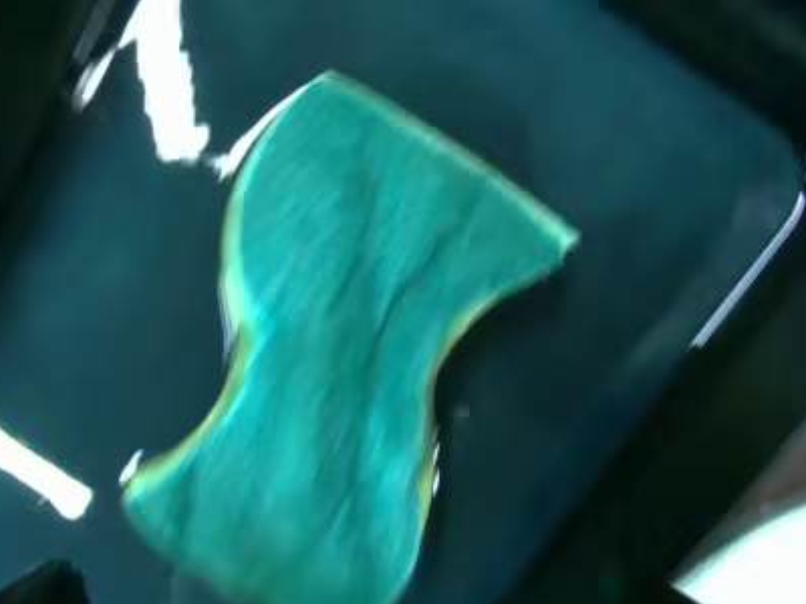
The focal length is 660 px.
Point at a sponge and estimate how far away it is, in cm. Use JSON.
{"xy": [341, 343], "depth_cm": 14.1}
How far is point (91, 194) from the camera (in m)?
0.165
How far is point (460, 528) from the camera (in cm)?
18.3
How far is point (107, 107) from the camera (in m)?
0.160
